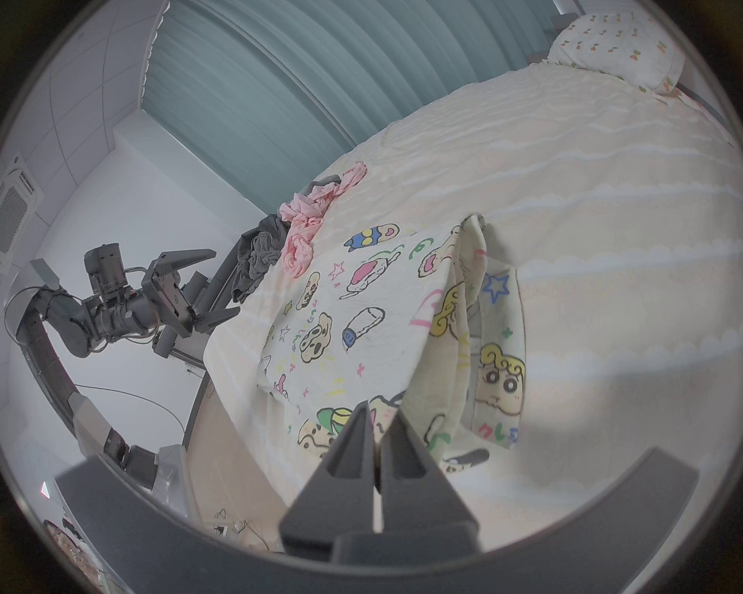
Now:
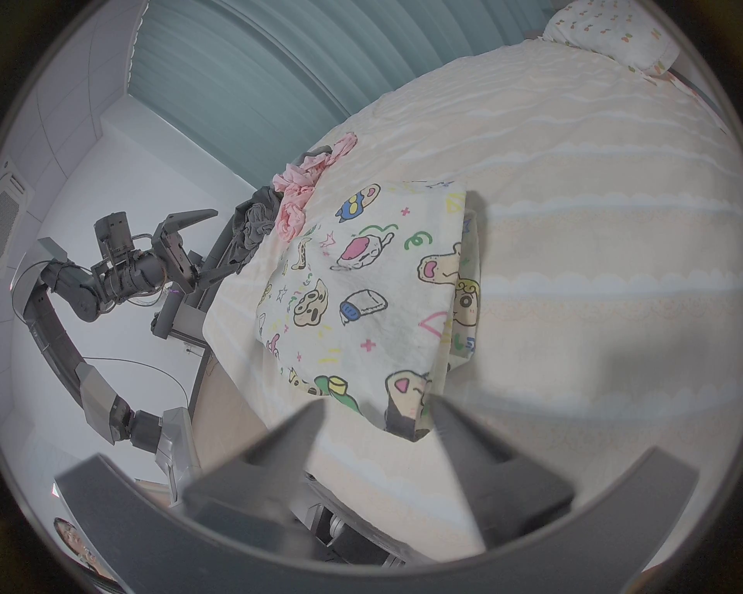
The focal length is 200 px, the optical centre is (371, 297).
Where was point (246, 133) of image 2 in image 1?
[255, 159]
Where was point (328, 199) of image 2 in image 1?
[338, 234]
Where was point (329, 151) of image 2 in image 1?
[337, 181]
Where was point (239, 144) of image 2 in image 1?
[248, 168]
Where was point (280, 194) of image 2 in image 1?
[287, 223]
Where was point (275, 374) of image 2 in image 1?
[281, 432]
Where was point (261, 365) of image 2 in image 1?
[265, 418]
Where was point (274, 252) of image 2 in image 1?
[279, 288]
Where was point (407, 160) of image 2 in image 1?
[426, 197]
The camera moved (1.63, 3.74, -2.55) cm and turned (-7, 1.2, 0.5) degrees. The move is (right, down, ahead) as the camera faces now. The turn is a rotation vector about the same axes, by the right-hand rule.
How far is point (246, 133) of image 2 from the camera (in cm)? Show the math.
Match in image 1: (255, 159)
Lens distortion: too large to triangulate
Estimated depth: about 139.4 cm
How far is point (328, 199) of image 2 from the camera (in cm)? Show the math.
Match in image 1: (338, 234)
Lens distortion: too large to triangulate
Estimated depth: about 40.2 cm
